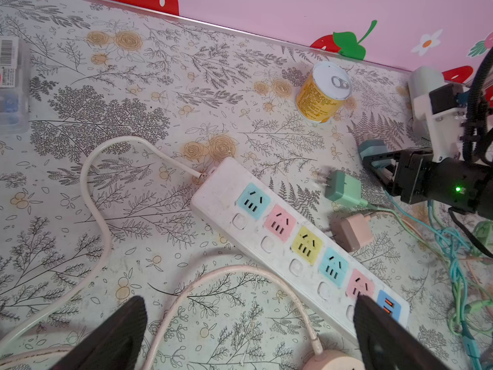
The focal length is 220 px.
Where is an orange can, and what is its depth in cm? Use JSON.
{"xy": [326, 89], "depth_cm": 35.0}
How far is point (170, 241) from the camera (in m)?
0.26
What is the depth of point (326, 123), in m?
0.41
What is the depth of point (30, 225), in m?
0.23
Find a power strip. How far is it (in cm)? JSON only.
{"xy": [233, 201], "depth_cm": 27.1}
